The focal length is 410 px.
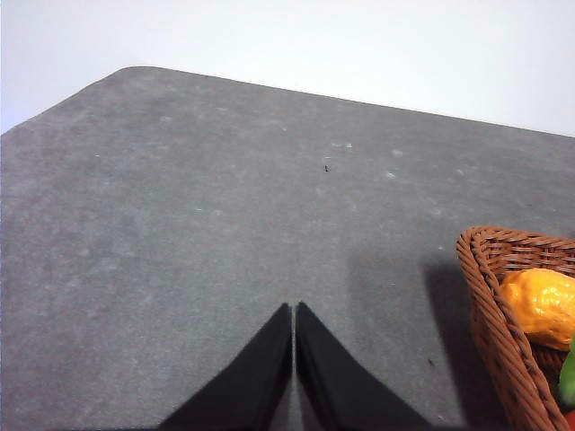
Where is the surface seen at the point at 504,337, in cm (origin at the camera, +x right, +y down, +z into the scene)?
(10.3, 6.2, 20.6)

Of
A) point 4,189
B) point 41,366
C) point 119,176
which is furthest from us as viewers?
point 119,176

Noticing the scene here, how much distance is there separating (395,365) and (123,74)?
62.6 centimetres

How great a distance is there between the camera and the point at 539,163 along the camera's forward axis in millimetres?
600

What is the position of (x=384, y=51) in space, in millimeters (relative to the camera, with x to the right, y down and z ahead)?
(143, -272, 682)

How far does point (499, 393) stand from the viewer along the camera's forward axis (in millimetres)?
239

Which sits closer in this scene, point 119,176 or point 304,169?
point 119,176

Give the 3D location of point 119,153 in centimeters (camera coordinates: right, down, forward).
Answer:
(-19.2, -6.6, 44.0)

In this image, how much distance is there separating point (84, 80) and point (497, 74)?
723 millimetres

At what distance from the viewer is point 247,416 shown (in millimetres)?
70

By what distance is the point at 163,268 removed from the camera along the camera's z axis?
0.305 meters

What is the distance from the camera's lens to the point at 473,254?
0.857 ft

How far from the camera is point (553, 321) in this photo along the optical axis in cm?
24.7

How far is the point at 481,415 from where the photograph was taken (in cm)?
24.1

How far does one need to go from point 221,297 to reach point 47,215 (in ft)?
0.551

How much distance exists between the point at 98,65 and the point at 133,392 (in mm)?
672

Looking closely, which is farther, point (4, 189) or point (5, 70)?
point (5, 70)

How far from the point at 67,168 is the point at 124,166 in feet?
0.166

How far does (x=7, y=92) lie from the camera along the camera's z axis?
0.757 m

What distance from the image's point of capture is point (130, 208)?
1.182ft

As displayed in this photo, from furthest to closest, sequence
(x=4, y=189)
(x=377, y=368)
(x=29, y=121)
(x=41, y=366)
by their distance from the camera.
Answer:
(x=29, y=121), (x=4, y=189), (x=377, y=368), (x=41, y=366)

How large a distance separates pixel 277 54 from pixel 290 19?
0.193ft
